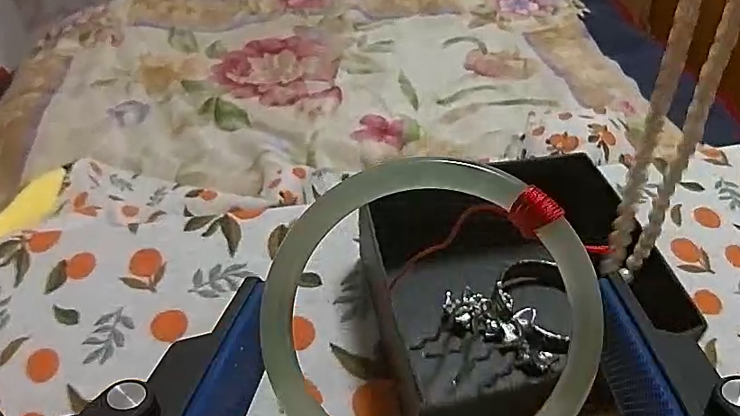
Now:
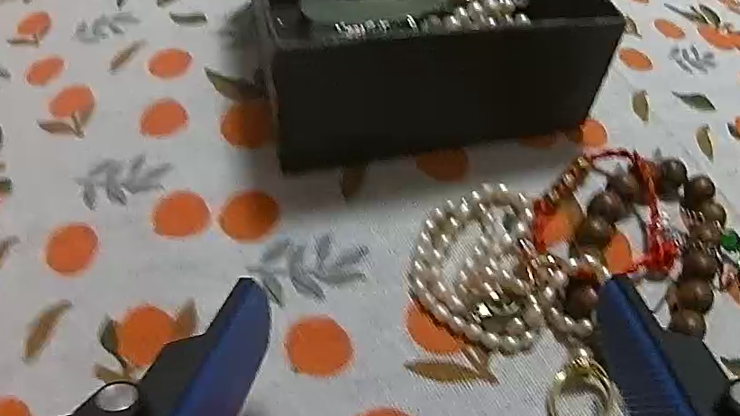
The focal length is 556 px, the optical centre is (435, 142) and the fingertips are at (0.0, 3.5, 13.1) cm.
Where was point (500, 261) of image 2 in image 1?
out of view
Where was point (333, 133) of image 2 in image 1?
out of view
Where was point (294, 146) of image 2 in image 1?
out of view
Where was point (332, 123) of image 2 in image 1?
out of view
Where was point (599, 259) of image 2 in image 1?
out of view
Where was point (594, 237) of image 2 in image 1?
out of view
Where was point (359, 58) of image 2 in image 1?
[486, 402]
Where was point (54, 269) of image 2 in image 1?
out of view
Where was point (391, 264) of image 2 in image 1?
out of view
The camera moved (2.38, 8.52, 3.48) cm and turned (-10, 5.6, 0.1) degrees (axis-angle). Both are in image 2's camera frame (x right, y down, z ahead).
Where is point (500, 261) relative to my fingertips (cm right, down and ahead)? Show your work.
Match in image 1: out of view, so can't triangulate
Depth ≈ 18.0 cm
Right of the camera = (x − centre x) × depth / focal length = (500 − 435) × 18.0 / 556 = 2.1 cm
Down from the camera = (y − centre y) × depth / focal length = (261 − 142) × 18.0 / 556 = 3.9 cm
From the fingertips = (right, down, depth) − fingertips = (2.1, 3.9, 18.0) − (0.0, 3.5, 13.1) = (2.1, 0.4, 4.9) cm
Is that point where the fingertips would close? no
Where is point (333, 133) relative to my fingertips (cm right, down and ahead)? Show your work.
Match in image 1: out of view, so can't triangulate
Depth ≈ 18.5 cm
Right of the camera = (x − centre x) × depth / focal length = (333 − 435) × 18.5 / 556 = -3.4 cm
Down from the camera = (y − centre y) × depth / focal length = (133 − 142) × 18.5 / 556 = -0.3 cm
From the fingertips = (right, down, depth) − fingertips = (-3.4, -0.3, 18.5) − (0.0, 3.5, 13.1) = (-3.4, -3.8, 5.4) cm
Is that point where the fingertips would close? no
